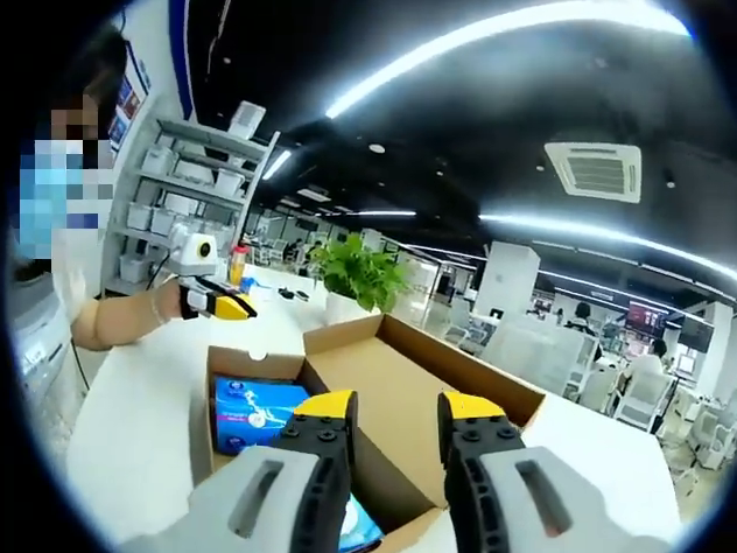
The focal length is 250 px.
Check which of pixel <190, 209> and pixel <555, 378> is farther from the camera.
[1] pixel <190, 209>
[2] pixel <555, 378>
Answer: [1]
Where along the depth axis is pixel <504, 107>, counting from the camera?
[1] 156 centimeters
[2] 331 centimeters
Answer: [1]
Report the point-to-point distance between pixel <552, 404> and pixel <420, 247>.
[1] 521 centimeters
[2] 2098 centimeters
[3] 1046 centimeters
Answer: [1]
